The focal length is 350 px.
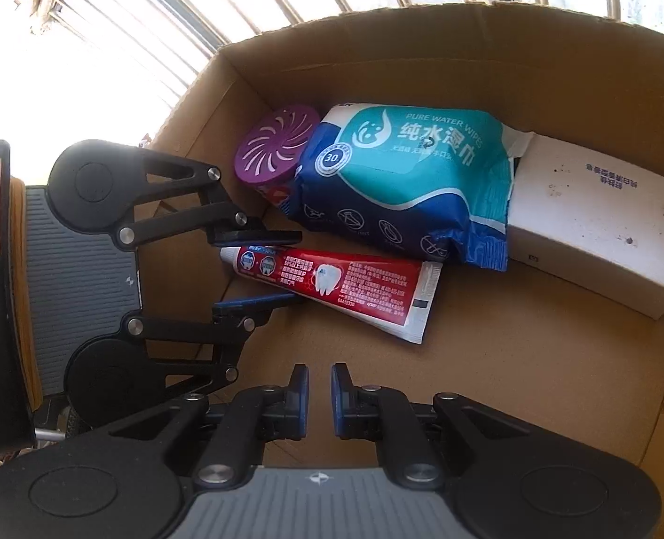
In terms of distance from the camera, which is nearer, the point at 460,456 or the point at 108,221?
the point at 460,456

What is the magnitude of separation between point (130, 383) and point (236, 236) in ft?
0.30

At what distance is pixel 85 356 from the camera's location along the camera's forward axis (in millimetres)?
106

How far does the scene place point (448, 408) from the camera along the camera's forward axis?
7.9cm

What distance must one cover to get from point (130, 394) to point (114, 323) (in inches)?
1.19

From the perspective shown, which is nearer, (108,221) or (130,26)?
(108,221)

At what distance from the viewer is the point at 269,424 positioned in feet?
0.27

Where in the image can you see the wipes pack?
[407, 179]

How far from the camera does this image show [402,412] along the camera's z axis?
0.08 m

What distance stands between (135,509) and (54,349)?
0.311 feet

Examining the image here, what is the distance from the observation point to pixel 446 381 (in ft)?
0.50

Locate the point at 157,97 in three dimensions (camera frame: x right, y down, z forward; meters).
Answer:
(-0.668, -0.683, 1.127)

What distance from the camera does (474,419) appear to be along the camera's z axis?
0.247 ft

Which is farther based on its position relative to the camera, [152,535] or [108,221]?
[108,221]

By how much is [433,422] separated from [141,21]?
3.678ft

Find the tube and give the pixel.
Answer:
(341,282)

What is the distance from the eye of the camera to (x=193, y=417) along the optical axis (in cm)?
7.3

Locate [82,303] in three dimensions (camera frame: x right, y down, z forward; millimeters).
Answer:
(-96, 11, 110)

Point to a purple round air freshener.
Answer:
[277,148]

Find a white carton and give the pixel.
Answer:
[604, 221]

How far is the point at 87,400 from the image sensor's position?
106mm
